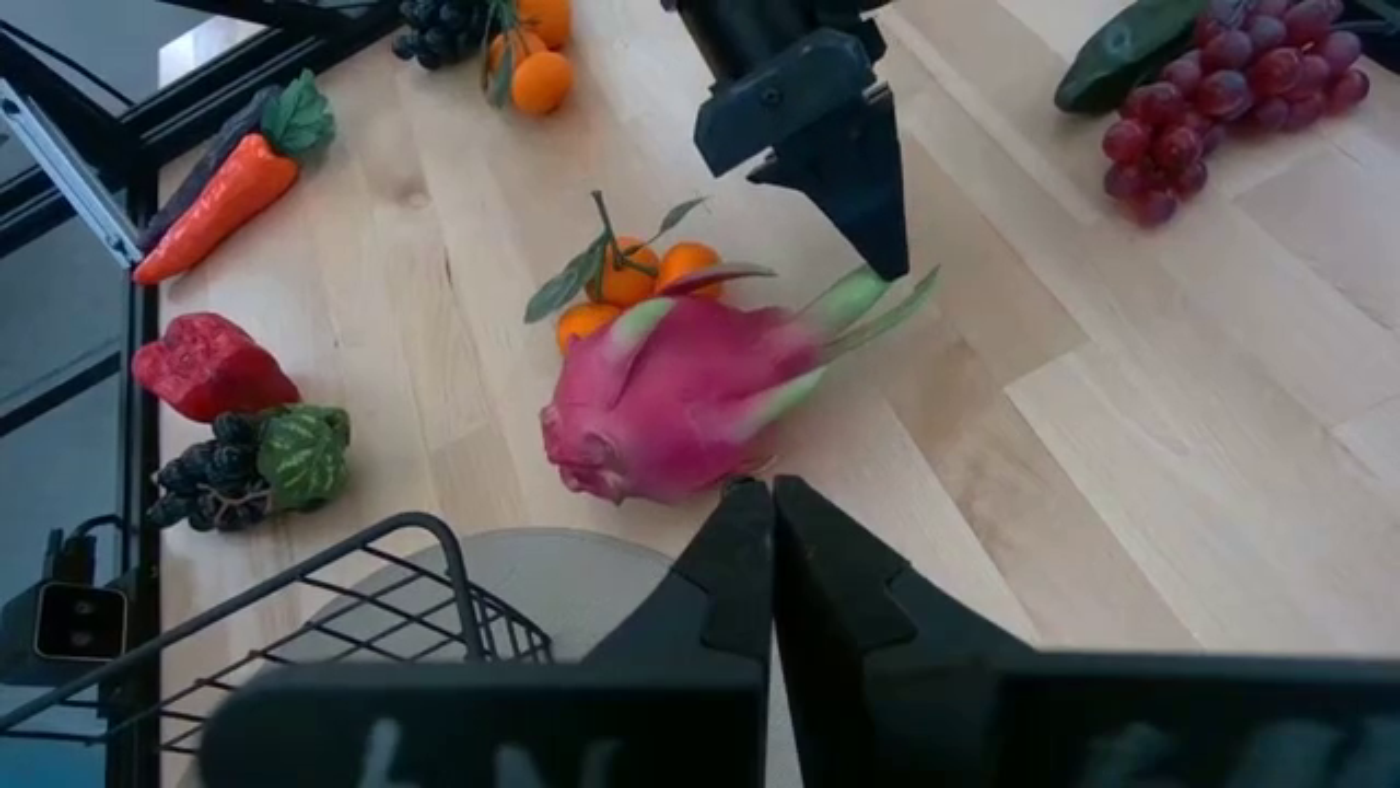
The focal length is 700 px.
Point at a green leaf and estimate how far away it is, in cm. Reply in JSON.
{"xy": [561, 287], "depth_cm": 37.5}
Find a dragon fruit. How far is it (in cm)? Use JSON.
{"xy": [687, 375], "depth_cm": 29.3}
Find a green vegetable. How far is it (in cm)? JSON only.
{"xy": [302, 469], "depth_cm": 36.2}
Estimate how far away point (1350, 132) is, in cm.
33.1
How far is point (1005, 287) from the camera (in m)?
0.349
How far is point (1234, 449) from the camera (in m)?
0.290
